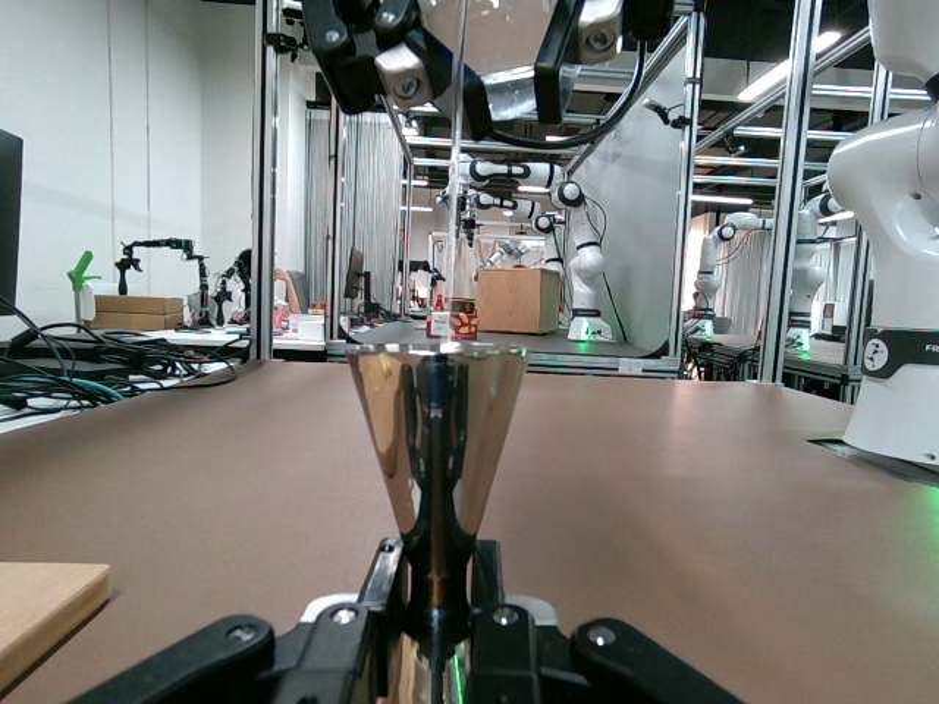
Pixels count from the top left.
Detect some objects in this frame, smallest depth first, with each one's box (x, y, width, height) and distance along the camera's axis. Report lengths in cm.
- light wooden board: [0, 563, 110, 129]; 25.1 cm
- black monitor: [0, 129, 23, 175]; 97.4 cm
- brown cardboard box: [95, 295, 88, 20]; 226.9 cm

